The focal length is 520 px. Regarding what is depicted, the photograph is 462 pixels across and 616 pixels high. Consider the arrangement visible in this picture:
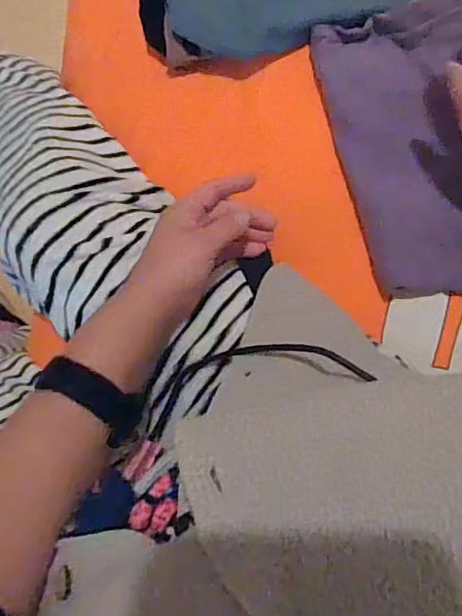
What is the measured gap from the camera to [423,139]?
470 mm

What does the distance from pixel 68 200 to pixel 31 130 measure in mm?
107

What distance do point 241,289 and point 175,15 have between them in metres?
0.279

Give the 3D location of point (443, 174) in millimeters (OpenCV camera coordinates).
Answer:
(207, -131, 470)

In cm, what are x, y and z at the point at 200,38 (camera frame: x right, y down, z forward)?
(-3.1, -26.9, 48.4)

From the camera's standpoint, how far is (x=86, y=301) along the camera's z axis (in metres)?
0.453

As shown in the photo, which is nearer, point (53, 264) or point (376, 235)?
point (53, 264)

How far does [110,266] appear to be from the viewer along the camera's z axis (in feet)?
1.472

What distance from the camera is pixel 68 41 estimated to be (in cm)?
58.4

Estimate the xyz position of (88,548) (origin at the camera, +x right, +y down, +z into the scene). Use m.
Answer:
(-0.070, 0.118, 0.311)

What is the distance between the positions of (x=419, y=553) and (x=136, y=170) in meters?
0.426

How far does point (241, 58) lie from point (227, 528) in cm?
42.5

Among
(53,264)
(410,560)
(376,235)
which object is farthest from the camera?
(376,235)

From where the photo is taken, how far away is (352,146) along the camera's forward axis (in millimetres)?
481

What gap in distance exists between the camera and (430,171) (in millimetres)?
473

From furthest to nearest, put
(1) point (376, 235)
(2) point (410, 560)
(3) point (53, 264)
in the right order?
1. (1) point (376, 235)
2. (3) point (53, 264)
3. (2) point (410, 560)

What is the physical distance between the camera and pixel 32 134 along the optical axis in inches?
19.67

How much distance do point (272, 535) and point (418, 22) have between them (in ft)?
1.499

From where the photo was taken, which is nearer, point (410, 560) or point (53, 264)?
point (410, 560)

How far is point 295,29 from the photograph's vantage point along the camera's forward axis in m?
0.470

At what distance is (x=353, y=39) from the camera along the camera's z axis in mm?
462

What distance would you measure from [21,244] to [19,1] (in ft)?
4.001

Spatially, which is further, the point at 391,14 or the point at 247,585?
the point at 391,14
